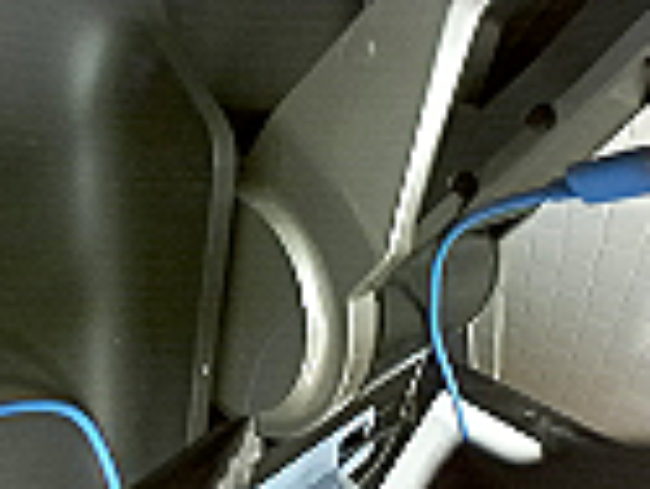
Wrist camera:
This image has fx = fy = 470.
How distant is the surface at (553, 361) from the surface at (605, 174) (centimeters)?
165.3
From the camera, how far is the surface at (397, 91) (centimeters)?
16.3
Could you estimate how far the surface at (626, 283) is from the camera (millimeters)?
1156
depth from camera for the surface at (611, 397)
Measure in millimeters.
1497
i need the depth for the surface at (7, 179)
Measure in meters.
0.161
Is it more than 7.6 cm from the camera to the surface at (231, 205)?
Yes
